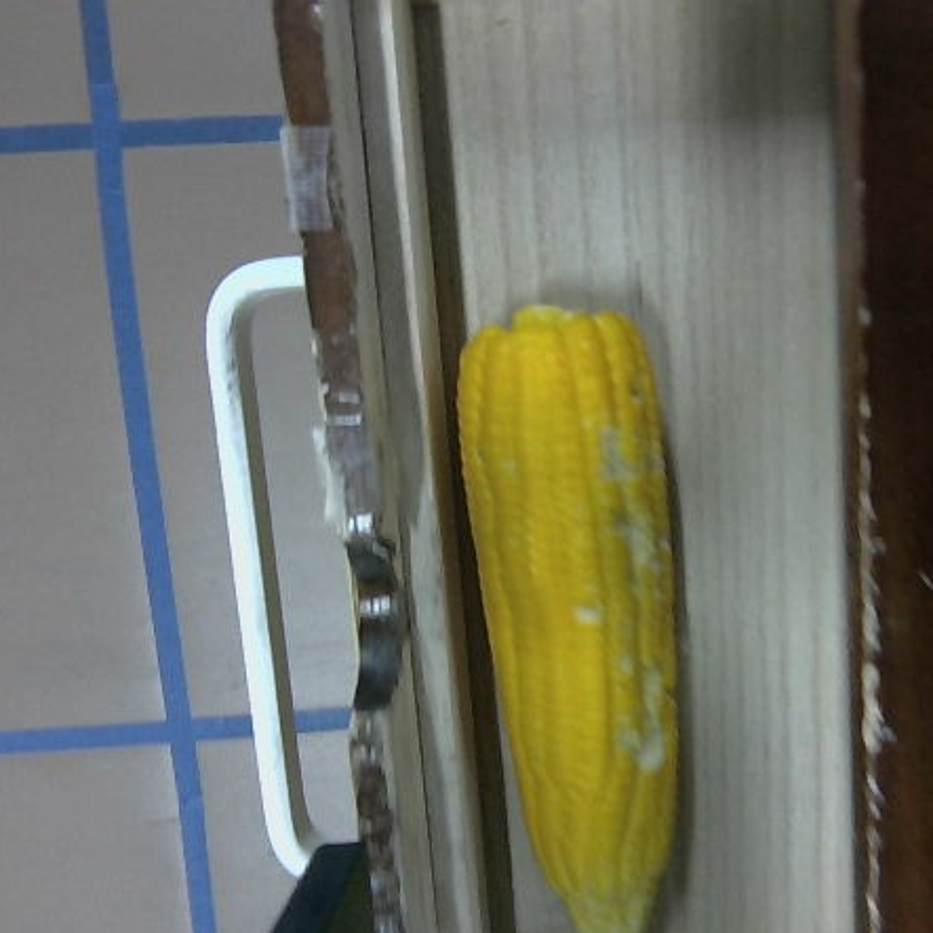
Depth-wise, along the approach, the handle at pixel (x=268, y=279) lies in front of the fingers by 0.094 m.
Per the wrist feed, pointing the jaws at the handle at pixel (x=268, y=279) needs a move up.
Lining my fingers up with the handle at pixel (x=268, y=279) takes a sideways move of 0.092 m to the left.
